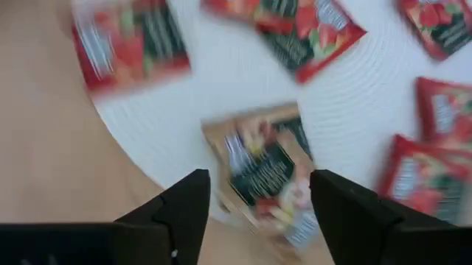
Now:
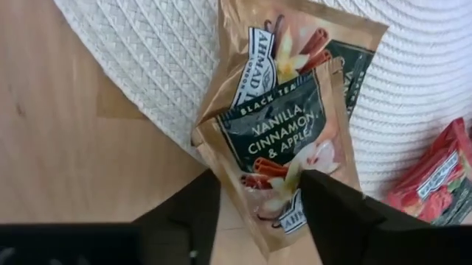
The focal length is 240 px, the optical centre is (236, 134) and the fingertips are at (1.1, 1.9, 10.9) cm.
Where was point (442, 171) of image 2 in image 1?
[405, 175]
